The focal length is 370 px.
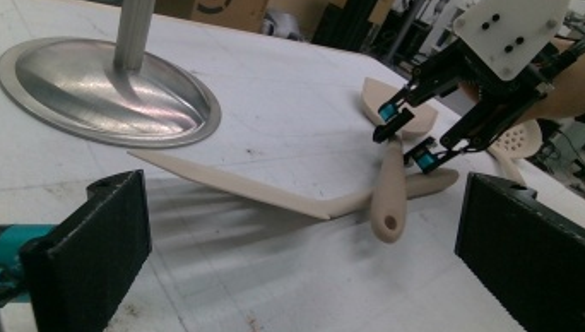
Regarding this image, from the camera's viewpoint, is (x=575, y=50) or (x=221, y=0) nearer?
(x=575, y=50)

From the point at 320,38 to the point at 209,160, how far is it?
3045 mm

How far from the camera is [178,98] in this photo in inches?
10.75

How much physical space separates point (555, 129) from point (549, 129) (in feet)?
0.131

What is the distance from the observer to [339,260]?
0.215 m

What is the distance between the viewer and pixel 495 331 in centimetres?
22.4

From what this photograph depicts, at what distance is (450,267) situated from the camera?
259 millimetres

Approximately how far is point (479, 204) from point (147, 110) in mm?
211

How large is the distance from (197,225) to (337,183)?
0.129 metres

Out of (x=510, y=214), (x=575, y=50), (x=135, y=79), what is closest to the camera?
(x=510, y=214)

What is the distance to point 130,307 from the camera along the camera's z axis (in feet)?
0.456

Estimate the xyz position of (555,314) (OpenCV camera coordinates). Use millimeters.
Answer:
(48, 27, 71)

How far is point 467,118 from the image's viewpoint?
310 mm

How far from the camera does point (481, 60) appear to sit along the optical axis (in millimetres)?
263

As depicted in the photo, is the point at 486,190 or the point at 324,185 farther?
the point at 324,185

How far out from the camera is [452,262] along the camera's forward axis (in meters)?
0.265

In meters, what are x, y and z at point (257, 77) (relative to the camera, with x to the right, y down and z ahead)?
(-0.038, -0.093, 0.394)

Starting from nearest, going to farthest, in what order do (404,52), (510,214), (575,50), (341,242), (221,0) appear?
(510,214), (341,242), (575,50), (221,0), (404,52)

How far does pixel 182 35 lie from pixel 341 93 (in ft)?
0.659

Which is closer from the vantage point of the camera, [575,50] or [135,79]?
[135,79]

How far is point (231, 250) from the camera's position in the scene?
185 millimetres

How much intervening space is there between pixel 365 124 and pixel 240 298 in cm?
29.5

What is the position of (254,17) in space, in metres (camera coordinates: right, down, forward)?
(-0.213, -0.806, 2.023)
